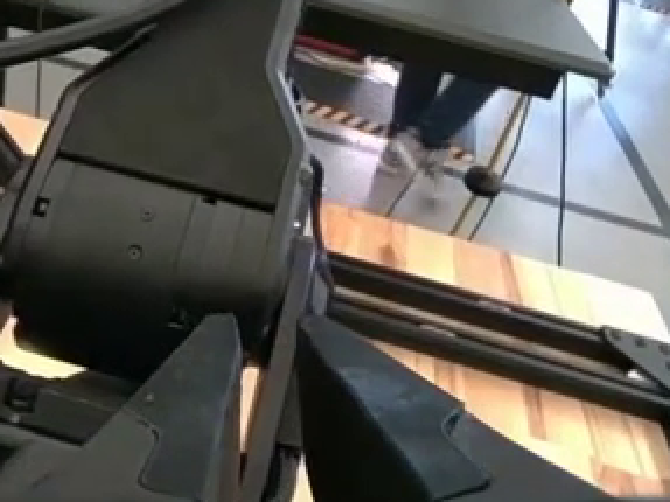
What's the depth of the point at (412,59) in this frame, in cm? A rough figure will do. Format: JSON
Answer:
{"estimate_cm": 86}
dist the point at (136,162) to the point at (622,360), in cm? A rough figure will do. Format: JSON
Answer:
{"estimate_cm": 57}
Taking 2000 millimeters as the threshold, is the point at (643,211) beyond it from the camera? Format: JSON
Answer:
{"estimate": true}
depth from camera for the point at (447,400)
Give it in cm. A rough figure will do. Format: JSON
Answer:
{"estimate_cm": 8}
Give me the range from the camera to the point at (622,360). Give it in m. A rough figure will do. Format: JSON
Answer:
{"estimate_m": 0.66}
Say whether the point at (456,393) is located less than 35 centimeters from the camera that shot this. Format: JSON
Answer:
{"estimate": false}
